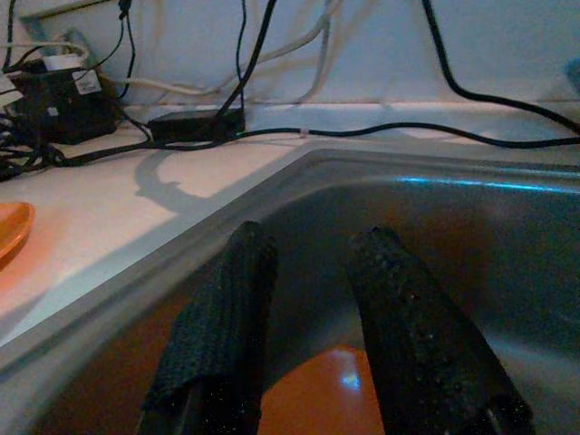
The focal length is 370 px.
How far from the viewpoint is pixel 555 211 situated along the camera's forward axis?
0.278 metres

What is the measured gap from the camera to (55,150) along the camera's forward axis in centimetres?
49.9

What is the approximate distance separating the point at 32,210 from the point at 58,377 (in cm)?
18.9

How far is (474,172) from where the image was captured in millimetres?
308

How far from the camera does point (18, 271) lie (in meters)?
0.253

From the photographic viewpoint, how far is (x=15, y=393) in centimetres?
15.5

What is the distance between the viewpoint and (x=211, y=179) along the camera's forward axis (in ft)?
1.215

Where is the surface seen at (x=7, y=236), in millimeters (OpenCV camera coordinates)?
(-218, 16, 280)

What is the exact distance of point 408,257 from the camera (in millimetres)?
79

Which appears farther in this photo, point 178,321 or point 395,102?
point 395,102

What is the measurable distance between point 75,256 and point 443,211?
0.298 metres

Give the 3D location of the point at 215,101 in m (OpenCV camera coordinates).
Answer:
(-0.106, -0.163, 0.518)

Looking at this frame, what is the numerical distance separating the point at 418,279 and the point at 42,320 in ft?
0.696

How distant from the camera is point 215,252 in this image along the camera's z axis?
0.830ft

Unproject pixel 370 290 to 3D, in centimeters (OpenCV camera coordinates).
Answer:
(1.8, 1.7, 8.1)

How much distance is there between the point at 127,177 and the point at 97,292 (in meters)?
0.226

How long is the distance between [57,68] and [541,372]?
2.416ft

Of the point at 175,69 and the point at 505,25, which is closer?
the point at 505,25

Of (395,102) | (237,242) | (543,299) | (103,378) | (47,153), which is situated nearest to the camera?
(237,242)

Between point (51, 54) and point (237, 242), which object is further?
point (51, 54)

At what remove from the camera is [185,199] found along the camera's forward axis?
33.4 cm

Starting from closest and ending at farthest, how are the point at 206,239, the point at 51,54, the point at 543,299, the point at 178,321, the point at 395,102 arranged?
the point at 178,321 < the point at 206,239 < the point at 543,299 < the point at 395,102 < the point at 51,54

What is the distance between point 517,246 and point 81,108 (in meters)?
0.634
